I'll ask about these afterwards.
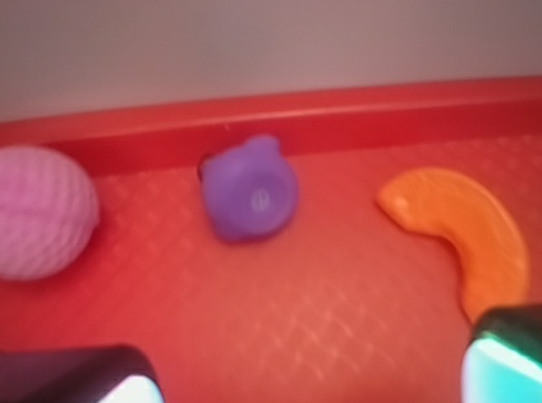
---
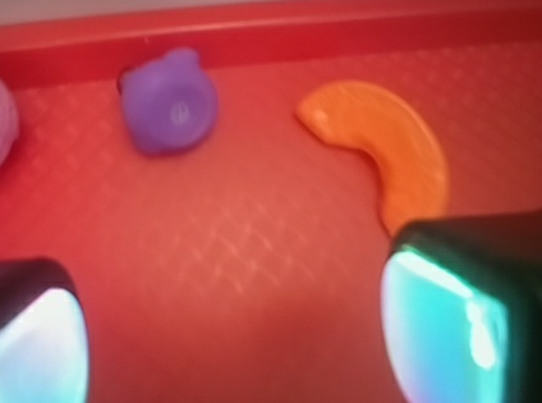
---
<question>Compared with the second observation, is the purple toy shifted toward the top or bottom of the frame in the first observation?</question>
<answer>bottom</answer>
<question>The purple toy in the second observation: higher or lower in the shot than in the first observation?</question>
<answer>higher</answer>
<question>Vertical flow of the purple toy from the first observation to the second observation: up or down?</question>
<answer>up</answer>
